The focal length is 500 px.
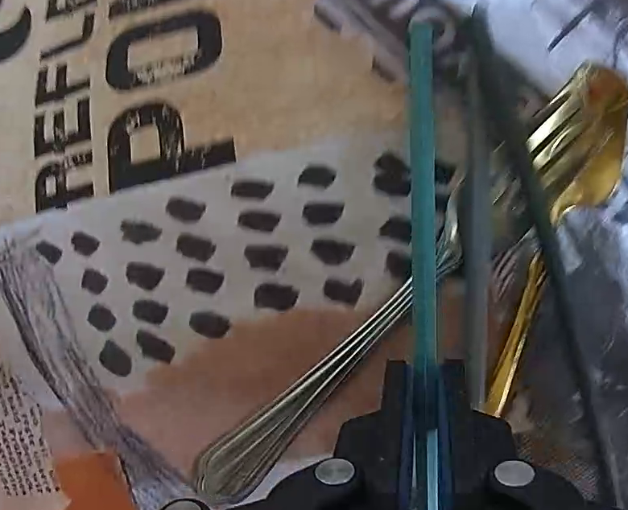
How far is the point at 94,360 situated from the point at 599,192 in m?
0.162

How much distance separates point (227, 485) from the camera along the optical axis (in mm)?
129

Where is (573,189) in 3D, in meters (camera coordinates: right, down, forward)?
(0.078, -0.020, 0.134)

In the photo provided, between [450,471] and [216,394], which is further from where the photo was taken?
[216,394]

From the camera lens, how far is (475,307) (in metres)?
0.131

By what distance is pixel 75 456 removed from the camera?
13.1 cm

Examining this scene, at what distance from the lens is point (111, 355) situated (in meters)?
0.135

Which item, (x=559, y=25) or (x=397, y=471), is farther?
(x=559, y=25)

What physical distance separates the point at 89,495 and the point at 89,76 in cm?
13.2

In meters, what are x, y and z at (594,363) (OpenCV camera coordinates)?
(0.084, 0.034, 0.131)

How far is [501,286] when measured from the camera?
0.135 meters

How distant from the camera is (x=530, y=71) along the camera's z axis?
14.4 cm

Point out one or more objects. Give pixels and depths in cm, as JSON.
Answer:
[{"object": "grey chopstick", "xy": [477, 233], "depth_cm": 13.5}, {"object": "silver fork", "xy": [316, 386], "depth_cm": 13.3}, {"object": "dark green chopstick", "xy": [533, 185], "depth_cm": 13.5}, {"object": "gold metal spoon", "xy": [597, 153], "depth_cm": 13.1}, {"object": "long teal plastic chopstick", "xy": [424, 217], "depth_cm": 12.6}]

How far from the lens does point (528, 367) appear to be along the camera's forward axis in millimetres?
131

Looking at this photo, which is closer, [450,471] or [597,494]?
[450,471]

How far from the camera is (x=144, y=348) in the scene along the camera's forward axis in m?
0.135

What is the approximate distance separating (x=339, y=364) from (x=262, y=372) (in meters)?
0.021

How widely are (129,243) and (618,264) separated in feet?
0.494
